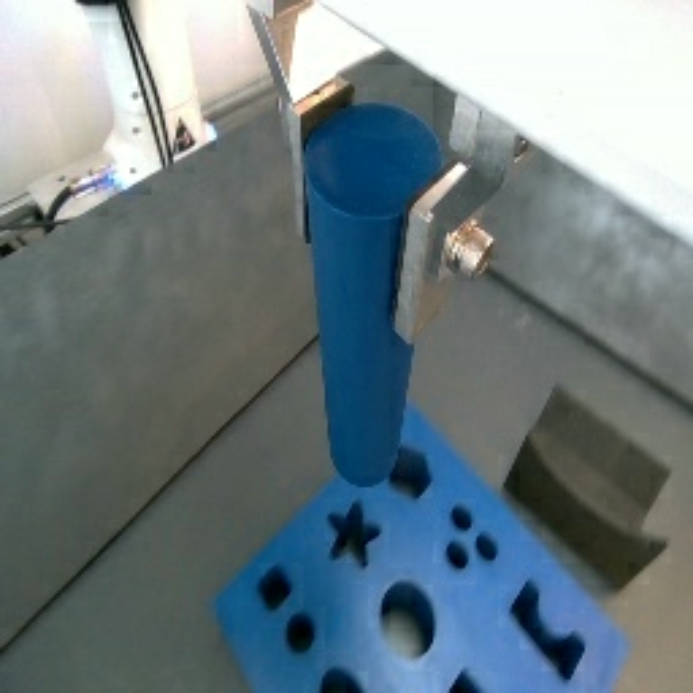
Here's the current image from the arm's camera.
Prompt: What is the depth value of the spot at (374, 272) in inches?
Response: The distance from the camera to the spot at (374, 272) is 5.0 inches.

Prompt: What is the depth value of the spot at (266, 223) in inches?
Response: The distance from the camera to the spot at (266, 223) is 19.5 inches.

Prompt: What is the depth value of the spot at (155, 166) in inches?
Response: The distance from the camera to the spot at (155, 166) is 22.2 inches.

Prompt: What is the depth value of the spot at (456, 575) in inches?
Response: The distance from the camera to the spot at (456, 575) is 13.4 inches.

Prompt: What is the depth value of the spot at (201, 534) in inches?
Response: The distance from the camera to the spot at (201, 534) is 15.8 inches.

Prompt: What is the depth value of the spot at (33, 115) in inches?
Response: The distance from the camera to the spot at (33, 115) is 25.6 inches.

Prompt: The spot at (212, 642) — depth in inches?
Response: The image puts the spot at (212, 642) at a depth of 13.9 inches.

